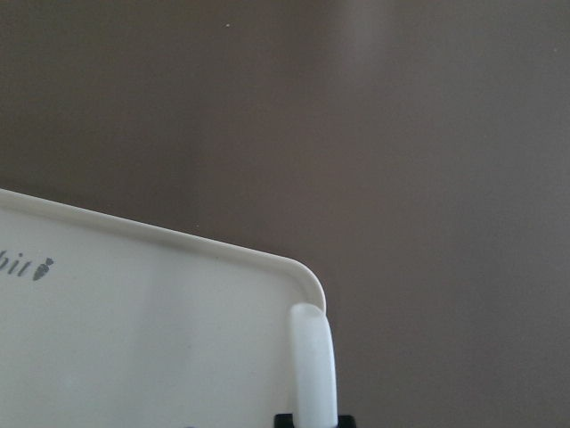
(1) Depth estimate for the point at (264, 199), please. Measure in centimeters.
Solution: 30.9 cm or so.
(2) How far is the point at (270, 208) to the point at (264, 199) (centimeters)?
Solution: approx 0.8 cm
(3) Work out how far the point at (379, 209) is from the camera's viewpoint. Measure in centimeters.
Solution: It's roughly 31.7 cm from the lens.
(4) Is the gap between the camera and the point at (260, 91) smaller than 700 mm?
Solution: yes
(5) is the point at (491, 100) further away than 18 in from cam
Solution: no
